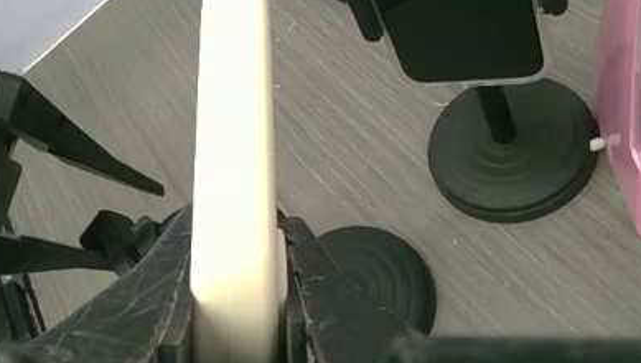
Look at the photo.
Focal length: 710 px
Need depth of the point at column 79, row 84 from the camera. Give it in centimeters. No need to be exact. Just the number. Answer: 75
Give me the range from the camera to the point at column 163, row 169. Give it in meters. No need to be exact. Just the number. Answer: 0.64
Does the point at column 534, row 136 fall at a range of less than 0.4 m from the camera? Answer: no
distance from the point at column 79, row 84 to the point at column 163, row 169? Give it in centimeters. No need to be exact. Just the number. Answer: 19
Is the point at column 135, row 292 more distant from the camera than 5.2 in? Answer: no
